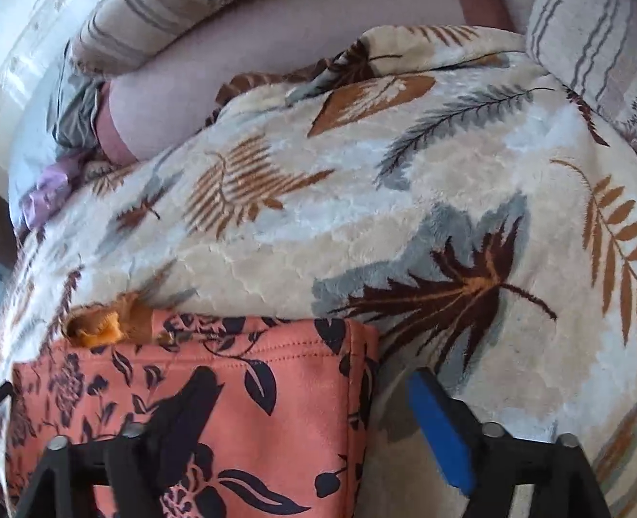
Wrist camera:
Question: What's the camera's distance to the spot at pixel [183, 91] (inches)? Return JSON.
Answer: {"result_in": 15.4}

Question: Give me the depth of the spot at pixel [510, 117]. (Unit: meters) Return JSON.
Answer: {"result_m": 0.215}

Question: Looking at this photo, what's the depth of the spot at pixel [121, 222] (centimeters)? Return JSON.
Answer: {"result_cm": 35.0}

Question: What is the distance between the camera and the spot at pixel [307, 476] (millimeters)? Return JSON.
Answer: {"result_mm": 99}

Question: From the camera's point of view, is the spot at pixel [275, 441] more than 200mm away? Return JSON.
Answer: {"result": false}

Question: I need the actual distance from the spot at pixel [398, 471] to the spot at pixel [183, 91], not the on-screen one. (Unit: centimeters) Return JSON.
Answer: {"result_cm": 53.9}

